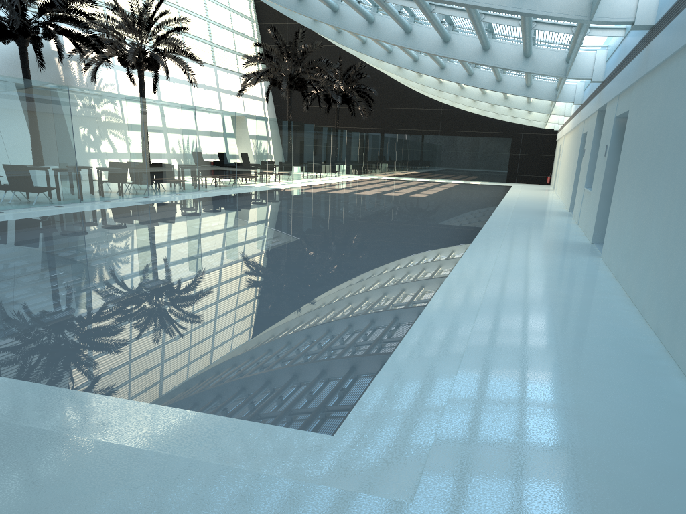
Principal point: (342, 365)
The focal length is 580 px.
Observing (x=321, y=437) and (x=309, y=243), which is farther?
(x=309, y=243)

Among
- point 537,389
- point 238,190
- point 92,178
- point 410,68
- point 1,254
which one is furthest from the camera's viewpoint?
point 238,190

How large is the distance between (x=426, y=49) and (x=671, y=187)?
10.3 meters

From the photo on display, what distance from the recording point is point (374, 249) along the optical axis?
9741 mm

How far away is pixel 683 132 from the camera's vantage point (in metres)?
5.49

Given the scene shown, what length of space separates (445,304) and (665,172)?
2.58 m

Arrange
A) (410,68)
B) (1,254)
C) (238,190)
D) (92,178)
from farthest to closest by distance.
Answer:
(238,190)
(410,68)
(92,178)
(1,254)

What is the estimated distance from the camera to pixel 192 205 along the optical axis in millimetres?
15474

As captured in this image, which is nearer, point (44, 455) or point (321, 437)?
point (44, 455)

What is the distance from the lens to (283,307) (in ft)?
19.6

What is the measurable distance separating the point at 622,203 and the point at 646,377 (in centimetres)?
505

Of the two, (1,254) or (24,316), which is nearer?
(24,316)

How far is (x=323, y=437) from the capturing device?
3299mm

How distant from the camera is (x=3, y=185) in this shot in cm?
1227

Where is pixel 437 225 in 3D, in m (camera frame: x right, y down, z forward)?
(2.17, -3.22, 13.44)

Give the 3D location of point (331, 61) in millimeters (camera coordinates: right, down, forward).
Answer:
(-721, -19883, 38120)

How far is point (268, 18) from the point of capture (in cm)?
3844

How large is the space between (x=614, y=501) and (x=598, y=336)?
9.60ft

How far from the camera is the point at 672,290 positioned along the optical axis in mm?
5093

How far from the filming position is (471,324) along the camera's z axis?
18.2 feet

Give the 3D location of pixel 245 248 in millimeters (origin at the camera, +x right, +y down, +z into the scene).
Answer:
(-1556, -1868, 9321)

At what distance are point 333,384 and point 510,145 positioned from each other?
35692 mm

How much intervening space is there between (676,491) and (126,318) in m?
4.54
